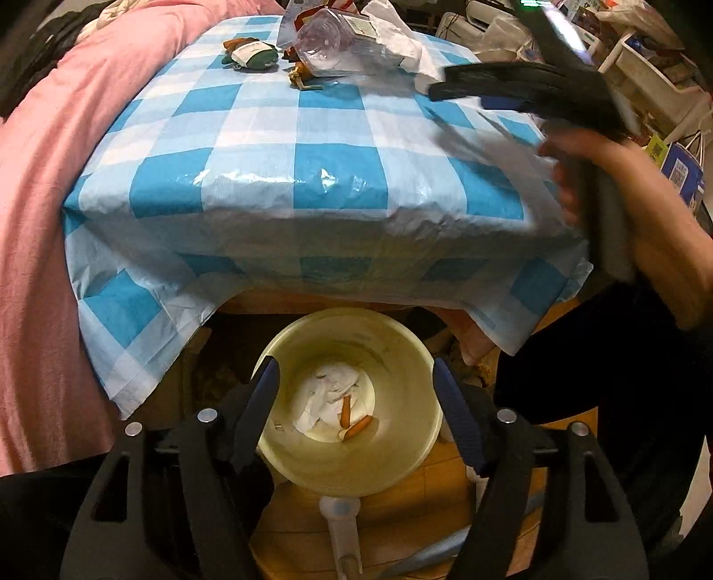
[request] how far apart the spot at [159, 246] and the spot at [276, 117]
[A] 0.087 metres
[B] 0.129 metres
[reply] [B] 0.129 metres
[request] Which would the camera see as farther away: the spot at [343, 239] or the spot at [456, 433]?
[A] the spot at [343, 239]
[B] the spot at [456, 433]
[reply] [A] the spot at [343, 239]
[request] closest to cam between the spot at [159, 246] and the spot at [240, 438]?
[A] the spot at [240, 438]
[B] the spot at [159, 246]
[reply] [A] the spot at [240, 438]
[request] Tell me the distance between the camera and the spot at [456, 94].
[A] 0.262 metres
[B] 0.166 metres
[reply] [B] 0.166 metres
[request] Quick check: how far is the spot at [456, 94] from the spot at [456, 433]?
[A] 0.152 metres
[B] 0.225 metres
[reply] [B] 0.225 metres
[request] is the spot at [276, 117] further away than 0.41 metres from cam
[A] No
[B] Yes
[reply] [A] No
